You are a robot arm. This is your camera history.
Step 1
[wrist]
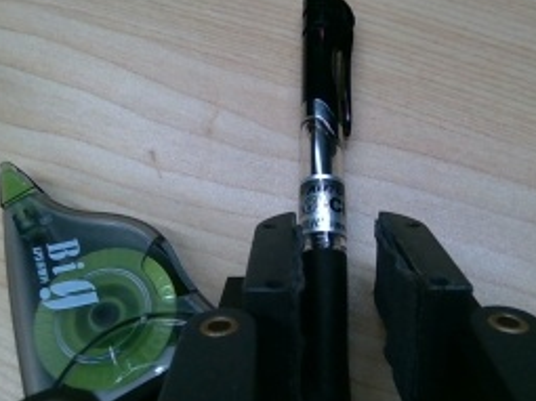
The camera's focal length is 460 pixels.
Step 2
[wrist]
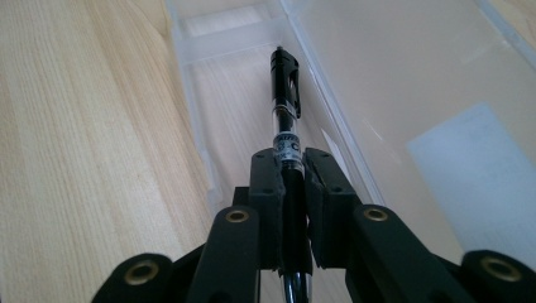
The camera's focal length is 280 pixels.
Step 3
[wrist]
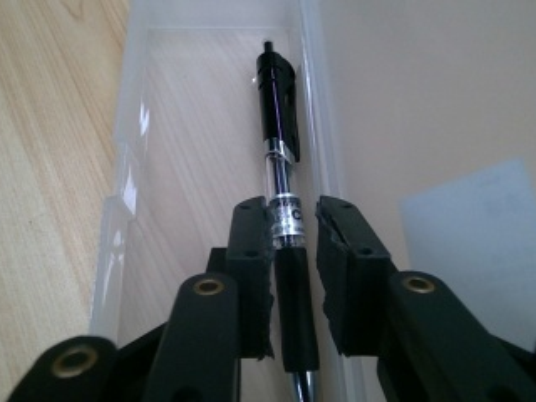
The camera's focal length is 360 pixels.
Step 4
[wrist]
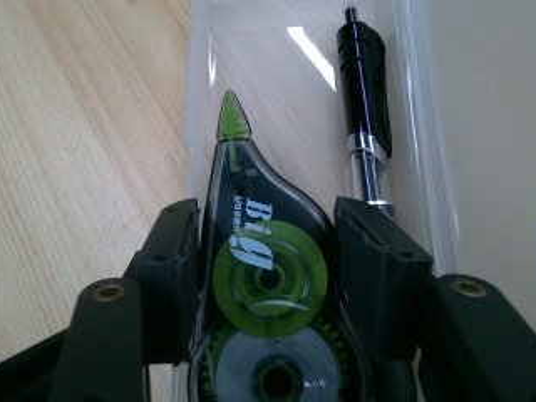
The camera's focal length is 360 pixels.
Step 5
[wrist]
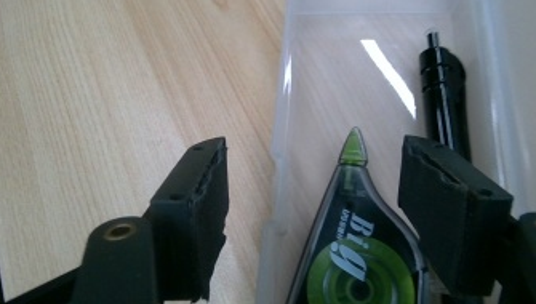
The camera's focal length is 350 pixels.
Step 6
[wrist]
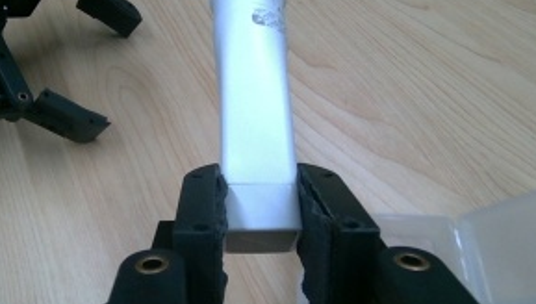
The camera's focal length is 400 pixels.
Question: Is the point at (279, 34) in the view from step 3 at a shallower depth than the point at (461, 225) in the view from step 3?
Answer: no

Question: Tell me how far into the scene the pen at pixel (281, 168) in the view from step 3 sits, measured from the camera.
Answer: 12.3 cm from the camera.

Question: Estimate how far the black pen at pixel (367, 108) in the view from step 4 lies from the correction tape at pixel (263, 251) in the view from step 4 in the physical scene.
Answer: 6.7 cm

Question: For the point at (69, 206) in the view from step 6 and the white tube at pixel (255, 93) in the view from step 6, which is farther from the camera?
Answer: The point at (69, 206) in the view from step 6 is further away.

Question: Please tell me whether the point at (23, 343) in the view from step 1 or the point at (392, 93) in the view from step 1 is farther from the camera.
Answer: Probably the point at (392, 93) in the view from step 1.

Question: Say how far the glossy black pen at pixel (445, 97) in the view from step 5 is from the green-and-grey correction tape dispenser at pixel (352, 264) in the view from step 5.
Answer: About 7.5 cm apart.

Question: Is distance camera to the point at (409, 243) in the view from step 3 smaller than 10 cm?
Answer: no

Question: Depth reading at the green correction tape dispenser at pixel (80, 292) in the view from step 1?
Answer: It's about 9.9 cm away.

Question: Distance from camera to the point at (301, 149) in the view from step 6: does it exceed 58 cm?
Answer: no

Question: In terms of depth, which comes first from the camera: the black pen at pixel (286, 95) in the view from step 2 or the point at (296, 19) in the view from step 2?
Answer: That would be the black pen at pixel (286, 95) in the view from step 2.

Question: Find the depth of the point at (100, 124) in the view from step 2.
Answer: Close to 16.4 cm.

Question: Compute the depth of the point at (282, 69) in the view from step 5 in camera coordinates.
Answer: Estimated at 14.7 cm.

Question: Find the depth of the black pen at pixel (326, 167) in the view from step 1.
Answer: 10.4 cm or so.

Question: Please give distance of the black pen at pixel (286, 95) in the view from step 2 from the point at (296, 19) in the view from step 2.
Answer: ~9.3 cm

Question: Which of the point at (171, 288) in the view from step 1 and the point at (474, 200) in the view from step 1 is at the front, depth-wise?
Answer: I'd say the point at (171, 288) in the view from step 1.

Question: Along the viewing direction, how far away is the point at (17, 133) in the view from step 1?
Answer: The camera is 14.0 cm from the point at (17, 133) in the view from step 1.

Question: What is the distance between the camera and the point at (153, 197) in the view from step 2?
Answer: Its depth is about 14.6 cm.

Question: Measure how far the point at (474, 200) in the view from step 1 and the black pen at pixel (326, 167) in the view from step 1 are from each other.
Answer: Roughly 4.6 cm.

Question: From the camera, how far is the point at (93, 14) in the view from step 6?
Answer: Estimated at 27.1 cm.

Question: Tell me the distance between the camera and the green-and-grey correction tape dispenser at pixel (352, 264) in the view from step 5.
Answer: Estimated at 8.4 cm.

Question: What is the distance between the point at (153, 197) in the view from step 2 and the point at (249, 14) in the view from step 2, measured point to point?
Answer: Looks like 14.3 cm.

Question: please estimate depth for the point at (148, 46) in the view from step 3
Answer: It's 16.5 cm away.

